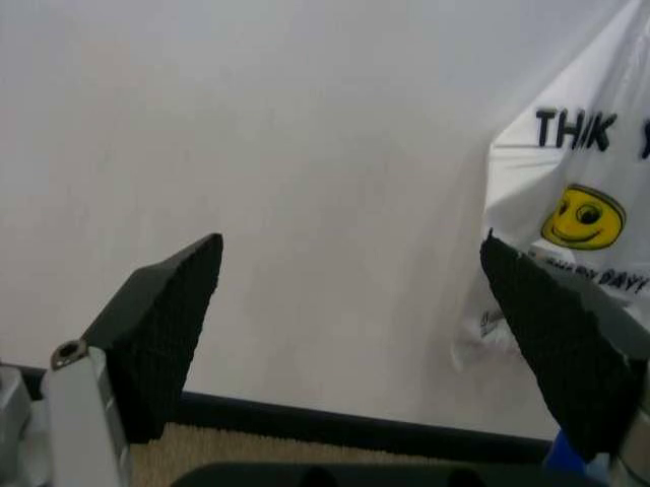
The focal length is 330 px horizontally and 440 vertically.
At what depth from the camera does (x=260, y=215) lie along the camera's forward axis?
437 mm

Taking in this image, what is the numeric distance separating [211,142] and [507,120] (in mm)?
362

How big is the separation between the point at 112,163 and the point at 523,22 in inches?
19.90

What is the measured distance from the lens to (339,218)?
439 millimetres

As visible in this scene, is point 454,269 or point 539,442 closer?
point 454,269

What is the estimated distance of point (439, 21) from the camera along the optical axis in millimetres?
366

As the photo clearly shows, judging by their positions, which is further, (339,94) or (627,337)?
(339,94)

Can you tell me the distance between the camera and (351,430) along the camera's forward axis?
56.0cm

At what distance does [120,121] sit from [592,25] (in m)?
0.553

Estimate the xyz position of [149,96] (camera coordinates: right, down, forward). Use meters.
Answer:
(-0.205, -0.133, 0.389)

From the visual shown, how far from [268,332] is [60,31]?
373 millimetres

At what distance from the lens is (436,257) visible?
18.07 inches

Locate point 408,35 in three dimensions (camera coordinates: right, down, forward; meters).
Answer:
(0.097, -0.178, 0.370)

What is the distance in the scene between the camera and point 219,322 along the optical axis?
19.36 inches

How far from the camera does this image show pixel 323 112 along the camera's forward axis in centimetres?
39.6

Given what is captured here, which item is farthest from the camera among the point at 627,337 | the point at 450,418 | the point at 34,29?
the point at 450,418

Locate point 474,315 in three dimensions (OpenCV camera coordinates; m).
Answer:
(0.197, 0.067, 0.428)

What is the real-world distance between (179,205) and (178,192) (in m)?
0.014

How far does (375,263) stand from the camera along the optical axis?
1.512 feet

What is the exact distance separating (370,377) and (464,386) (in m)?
0.156

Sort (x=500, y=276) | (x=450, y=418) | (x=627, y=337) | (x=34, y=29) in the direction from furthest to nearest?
1. (x=450, y=418)
2. (x=34, y=29)
3. (x=500, y=276)
4. (x=627, y=337)

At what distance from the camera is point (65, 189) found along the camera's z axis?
426 millimetres
